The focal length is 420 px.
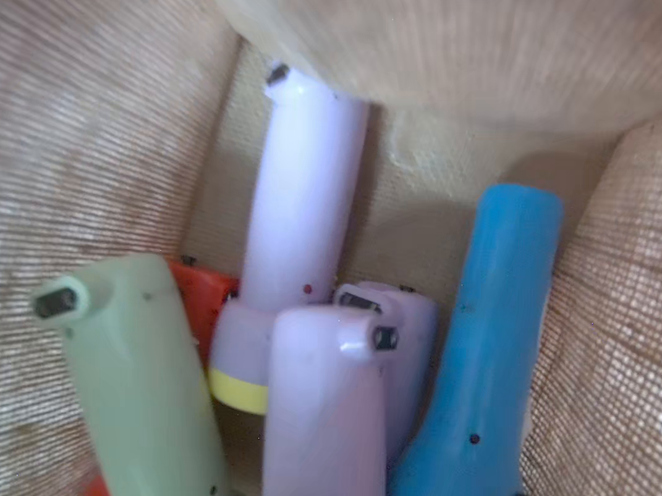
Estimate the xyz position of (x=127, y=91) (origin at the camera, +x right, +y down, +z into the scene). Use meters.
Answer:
(-0.058, -0.042, 0.132)

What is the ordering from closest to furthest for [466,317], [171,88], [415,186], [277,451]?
[277,451] < [466,317] < [171,88] < [415,186]

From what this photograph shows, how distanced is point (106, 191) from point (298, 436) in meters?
0.093

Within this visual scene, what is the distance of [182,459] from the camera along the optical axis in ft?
0.441

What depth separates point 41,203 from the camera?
0.401 feet

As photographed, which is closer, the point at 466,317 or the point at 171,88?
the point at 466,317

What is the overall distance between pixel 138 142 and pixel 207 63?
37 mm

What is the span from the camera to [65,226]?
132 mm

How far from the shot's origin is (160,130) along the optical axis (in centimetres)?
14.9

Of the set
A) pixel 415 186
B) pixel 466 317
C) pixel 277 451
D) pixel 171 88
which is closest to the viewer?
pixel 277 451

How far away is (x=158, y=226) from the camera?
0.168m

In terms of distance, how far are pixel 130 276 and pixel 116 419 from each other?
0.130ft

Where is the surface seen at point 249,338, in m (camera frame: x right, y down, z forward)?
(-0.027, 0.029, 0.143)

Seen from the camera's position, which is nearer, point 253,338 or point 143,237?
point 253,338

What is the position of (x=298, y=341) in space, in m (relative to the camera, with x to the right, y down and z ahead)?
(-0.008, 0.022, 0.104)

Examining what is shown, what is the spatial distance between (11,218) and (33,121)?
0.024 metres

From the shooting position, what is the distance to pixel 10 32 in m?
0.099

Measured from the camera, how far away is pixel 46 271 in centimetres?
13.3

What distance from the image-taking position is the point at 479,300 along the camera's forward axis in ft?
0.403

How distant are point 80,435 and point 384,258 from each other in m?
0.130

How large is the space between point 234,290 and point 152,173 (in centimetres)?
4.6

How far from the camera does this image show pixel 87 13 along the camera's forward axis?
11.3cm

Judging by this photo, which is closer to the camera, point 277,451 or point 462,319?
point 277,451
